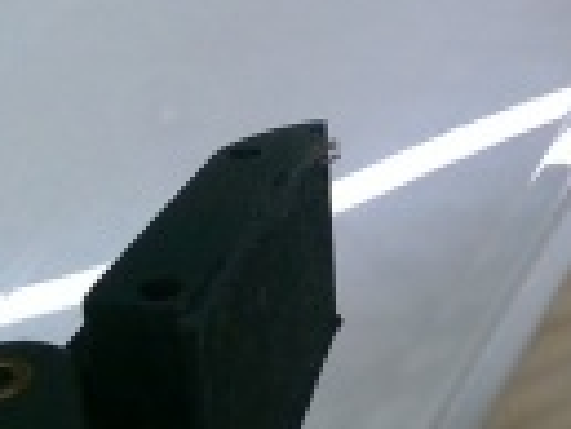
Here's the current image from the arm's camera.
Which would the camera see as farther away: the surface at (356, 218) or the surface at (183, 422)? the surface at (356, 218)
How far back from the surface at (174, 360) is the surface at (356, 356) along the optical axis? 0.147 metres
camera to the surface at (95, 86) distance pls 0.259 metres
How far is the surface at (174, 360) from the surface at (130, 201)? 0.171 metres
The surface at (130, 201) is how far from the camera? 0.243 metres
